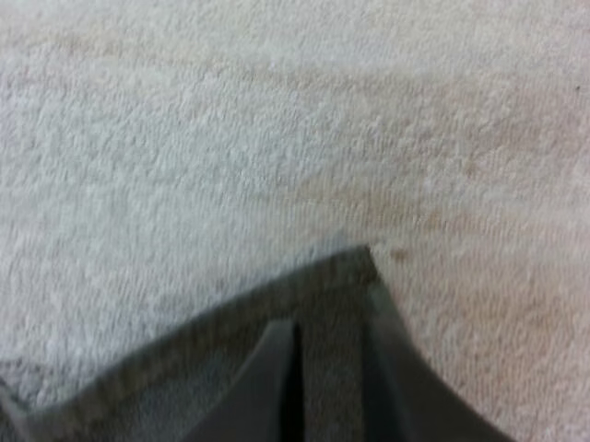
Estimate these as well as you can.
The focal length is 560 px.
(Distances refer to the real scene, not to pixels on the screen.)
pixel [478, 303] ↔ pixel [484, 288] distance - 0.6 cm
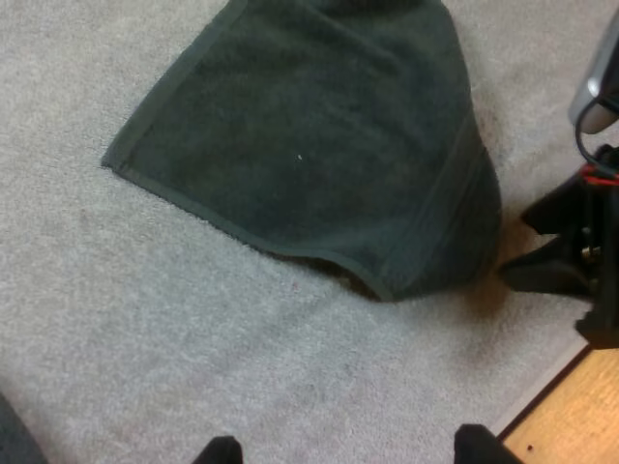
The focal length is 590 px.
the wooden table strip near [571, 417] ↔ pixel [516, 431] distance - 4.1 cm
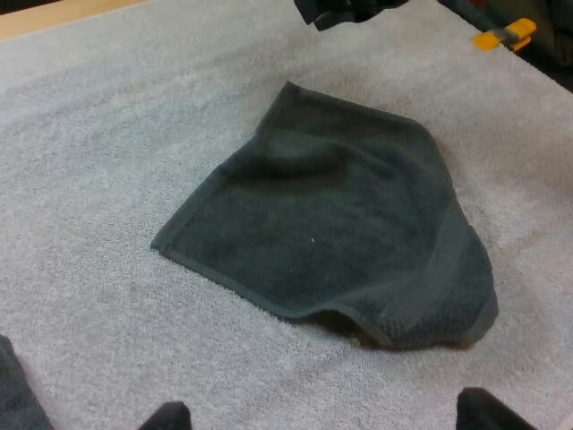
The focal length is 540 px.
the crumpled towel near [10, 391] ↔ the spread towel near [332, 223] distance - 25.3 cm
